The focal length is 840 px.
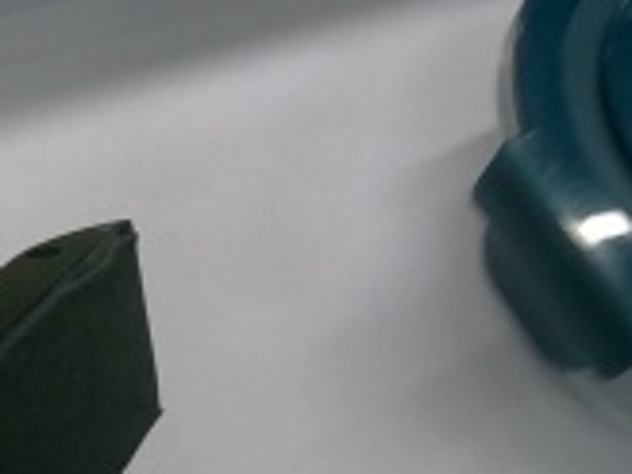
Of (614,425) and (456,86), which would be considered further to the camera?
(456,86)

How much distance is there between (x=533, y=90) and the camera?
169mm

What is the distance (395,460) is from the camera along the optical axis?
194 mm

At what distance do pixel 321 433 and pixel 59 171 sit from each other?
98 mm

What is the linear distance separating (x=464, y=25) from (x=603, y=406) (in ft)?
0.451

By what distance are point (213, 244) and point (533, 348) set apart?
0.088m

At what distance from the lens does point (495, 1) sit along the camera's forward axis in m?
0.288

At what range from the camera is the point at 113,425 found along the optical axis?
0.094 m

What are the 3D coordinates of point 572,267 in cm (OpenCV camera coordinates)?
(4.8, 0.6, 15.1)

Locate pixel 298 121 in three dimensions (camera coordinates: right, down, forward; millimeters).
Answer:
(-4, -33, 248)

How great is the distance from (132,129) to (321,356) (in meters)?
0.084

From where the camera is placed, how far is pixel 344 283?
8.66 inches

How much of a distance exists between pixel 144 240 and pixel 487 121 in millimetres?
109

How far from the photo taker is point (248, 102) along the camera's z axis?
0.822 feet

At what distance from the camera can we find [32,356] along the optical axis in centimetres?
8.1

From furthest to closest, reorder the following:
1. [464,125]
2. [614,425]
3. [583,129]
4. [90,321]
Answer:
[464,125], [614,425], [583,129], [90,321]

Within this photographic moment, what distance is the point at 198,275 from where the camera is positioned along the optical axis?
0.217 m

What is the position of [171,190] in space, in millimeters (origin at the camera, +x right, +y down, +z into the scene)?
(-37, -12, 230)

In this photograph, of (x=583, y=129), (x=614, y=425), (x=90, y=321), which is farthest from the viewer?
(x=614, y=425)

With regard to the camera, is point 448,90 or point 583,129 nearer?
point 583,129

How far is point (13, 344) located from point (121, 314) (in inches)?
0.73

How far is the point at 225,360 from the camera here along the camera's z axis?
20.4 centimetres

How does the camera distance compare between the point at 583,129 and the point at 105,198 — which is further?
the point at 105,198
